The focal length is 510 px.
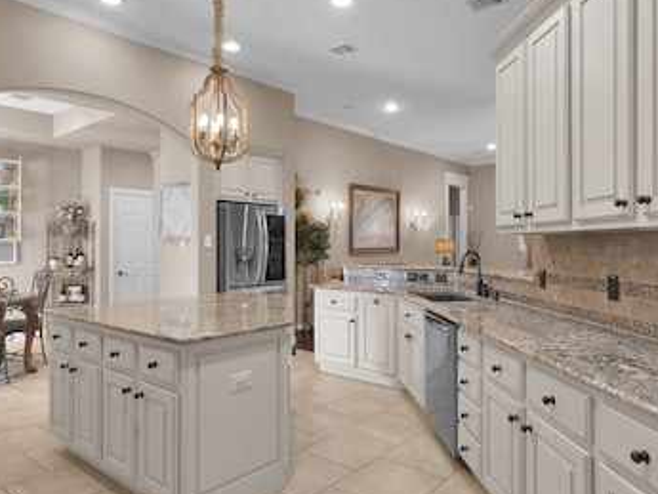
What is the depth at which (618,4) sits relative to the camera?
1.87 m

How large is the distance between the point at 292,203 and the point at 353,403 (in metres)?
2.70

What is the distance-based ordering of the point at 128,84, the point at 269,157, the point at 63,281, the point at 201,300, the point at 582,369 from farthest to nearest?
1. the point at 63,281
2. the point at 269,157
3. the point at 128,84
4. the point at 201,300
5. the point at 582,369

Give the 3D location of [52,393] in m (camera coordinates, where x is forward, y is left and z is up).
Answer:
(3.09, 1.62, -0.86)

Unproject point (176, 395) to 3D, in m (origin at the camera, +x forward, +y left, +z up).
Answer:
(2.23, 0.65, -0.63)

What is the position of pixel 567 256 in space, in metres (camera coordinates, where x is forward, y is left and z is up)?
(2.75, -1.29, -0.05)

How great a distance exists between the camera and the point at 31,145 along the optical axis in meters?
7.28

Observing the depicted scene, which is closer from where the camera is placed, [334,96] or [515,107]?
[515,107]

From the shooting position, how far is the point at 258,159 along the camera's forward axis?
223 inches

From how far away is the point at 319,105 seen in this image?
676 cm

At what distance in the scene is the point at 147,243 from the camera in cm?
789

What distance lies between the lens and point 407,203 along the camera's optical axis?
9095 mm

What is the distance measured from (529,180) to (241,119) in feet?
5.53

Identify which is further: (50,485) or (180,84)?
(180,84)

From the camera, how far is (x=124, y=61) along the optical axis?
14.5ft

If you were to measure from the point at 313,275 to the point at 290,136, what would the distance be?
2031mm

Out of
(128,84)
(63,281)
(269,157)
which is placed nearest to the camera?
(128,84)

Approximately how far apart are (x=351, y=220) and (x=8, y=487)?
5749 mm

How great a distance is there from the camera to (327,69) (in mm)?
5356

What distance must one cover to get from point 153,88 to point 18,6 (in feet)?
3.71

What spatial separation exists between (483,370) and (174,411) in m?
1.40

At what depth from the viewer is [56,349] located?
9.81 ft

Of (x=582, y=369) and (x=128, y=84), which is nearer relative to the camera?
(x=582, y=369)
